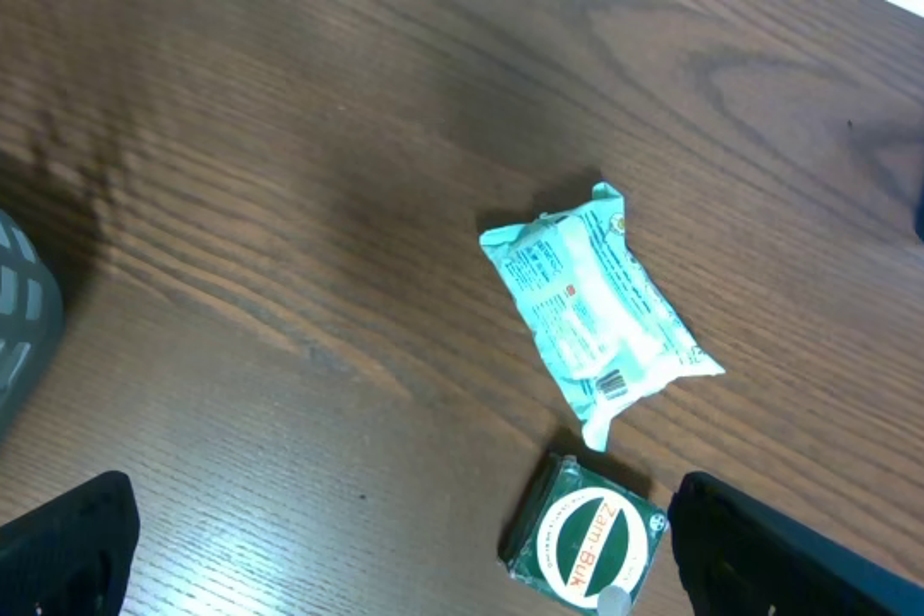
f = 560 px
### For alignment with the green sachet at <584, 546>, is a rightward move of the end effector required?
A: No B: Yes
B

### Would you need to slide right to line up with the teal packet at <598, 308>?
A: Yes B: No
A

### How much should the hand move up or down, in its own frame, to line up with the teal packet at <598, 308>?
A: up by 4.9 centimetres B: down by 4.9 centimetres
B

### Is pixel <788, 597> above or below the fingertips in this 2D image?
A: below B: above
A

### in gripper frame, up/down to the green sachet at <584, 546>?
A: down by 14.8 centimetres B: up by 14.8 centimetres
A

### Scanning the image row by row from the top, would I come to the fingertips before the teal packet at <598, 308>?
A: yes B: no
B

